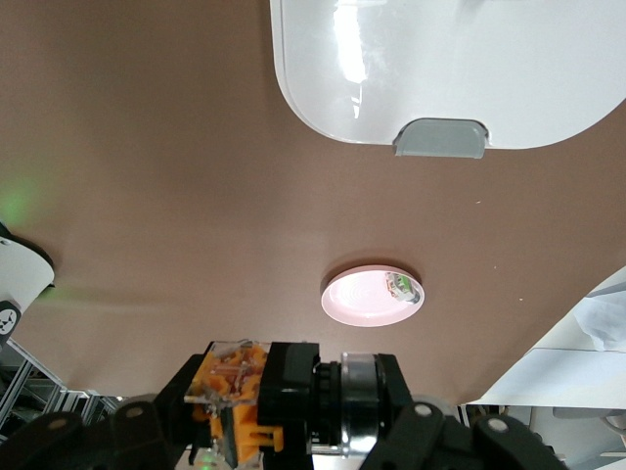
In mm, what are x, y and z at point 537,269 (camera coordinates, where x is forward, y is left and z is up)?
(635, -373, -51)

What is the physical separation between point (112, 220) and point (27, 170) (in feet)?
0.387

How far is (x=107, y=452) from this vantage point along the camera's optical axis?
0.102 metres

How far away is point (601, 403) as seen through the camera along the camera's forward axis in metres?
1.165

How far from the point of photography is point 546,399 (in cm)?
112.6

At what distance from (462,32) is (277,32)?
10.8cm

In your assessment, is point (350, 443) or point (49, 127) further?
point (49, 127)

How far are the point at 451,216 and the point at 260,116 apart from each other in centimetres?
30.2

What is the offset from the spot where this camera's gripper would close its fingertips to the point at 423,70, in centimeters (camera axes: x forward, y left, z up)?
(7.1, -7.7, 16.7)

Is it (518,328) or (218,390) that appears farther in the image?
(518,328)

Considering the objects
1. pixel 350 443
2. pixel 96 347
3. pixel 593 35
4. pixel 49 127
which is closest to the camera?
pixel 350 443

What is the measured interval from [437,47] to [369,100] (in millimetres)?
51

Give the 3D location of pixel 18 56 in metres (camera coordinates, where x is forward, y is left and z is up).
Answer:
(0.377, 0.298, 0.183)

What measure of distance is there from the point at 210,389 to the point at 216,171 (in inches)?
15.70

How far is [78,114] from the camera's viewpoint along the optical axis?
42.3 cm

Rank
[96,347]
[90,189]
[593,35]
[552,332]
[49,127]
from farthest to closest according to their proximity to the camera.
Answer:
[96,347] → [552,332] → [90,189] → [49,127] → [593,35]

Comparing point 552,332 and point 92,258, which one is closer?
point 92,258

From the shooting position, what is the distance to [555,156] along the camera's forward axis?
1.519 ft

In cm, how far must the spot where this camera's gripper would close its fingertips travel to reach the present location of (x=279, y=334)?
67.2

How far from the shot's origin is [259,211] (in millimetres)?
540

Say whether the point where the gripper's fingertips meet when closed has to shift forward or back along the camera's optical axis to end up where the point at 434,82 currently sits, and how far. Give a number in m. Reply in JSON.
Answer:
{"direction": "forward", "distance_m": 0.076}

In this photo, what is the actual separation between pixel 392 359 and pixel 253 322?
2.179 ft

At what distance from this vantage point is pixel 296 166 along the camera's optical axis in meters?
0.478

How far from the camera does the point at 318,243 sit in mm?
590

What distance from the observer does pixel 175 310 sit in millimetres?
749

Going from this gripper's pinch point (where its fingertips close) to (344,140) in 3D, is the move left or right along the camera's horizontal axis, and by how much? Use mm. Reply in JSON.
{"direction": "right", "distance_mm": 31}

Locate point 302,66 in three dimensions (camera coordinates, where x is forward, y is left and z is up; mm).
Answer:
(234, 8, 107)
